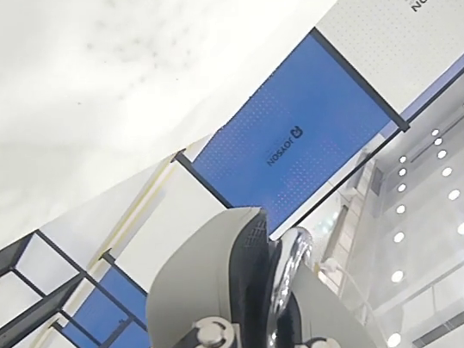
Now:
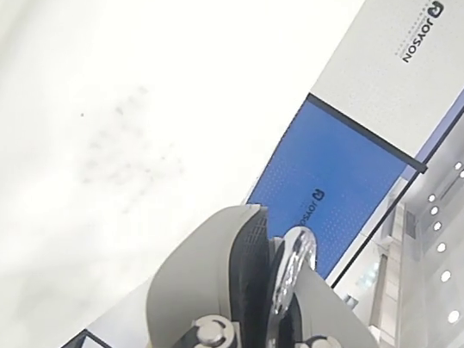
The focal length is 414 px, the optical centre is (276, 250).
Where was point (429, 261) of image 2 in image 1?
[386, 220]
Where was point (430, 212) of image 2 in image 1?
[398, 172]
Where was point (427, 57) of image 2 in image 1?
[436, 11]
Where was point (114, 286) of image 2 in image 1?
[88, 182]
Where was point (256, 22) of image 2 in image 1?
out of view
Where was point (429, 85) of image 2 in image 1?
[430, 42]
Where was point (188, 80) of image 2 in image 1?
out of view
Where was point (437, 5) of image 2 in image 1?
out of view
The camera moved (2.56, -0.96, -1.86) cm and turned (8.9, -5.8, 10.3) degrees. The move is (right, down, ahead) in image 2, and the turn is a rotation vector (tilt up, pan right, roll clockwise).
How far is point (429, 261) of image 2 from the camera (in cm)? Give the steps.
Match in image 1: (386, 220)
Lens distortion: small
With the camera's turn undone = (386, 220) rotated by (-8.9, 5.8, -10.3) degrees = (430, 261)
Shift in x = 430 - 429 = 1 px, too small to triangulate
Estimated depth ≈ 1116.5 cm
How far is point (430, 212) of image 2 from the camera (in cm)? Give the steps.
Match in image 1: (398, 172)
Lens distortion: small
With the camera's turn undone = (398, 172) rotated by (-8.9, 5.8, -10.3) degrees = (431, 211)
Shift in x = 431 - 430 = 1 px, too small to triangulate
Estimated depth ≈ 1169.7 cm
